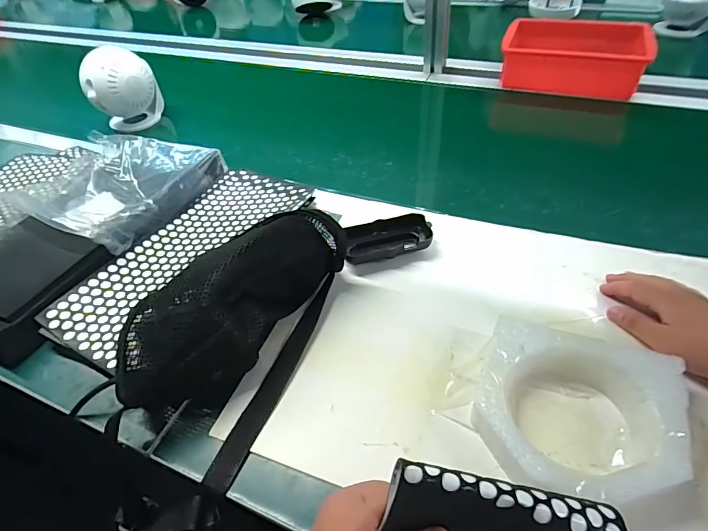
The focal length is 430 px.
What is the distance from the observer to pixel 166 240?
53.4 cm

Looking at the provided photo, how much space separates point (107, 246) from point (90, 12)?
1883 millimetres

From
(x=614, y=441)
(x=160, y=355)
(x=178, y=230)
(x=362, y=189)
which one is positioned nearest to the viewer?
(x=614, y=441)

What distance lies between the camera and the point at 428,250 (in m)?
0.51

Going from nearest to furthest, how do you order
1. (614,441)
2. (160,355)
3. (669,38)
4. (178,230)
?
1. (614,441)
2. (160,355)
3. (178,230)
4. (669,38)

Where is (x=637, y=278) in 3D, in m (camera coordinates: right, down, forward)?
(0.286, 0.013, 0.433)

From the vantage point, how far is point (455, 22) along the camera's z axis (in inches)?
55.55

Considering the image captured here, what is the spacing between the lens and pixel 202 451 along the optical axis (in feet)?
1.20

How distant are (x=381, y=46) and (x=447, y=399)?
1546 mm

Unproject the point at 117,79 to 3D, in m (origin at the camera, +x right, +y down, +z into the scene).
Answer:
(-0.401, -0.316, 0.728)

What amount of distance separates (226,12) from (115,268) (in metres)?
1.43

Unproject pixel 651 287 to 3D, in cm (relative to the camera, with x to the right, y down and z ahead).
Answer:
(27.9, 2.1, 40.3)

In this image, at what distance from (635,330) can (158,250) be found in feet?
1.71

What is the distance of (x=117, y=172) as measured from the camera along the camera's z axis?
0.55 metres

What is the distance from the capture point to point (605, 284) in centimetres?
44.5

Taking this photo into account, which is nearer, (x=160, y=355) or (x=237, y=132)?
(x=160, y=355)

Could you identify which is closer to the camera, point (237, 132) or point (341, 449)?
point (341, 449)

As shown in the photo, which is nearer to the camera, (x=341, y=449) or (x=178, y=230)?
(x=341, y=449)

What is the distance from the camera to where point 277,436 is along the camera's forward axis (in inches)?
14.49

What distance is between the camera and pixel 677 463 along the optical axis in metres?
0.30

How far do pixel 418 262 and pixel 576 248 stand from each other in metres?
0.18

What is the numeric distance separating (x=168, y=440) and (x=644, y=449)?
1.250 ft

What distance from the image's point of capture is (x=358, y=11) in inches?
60.28
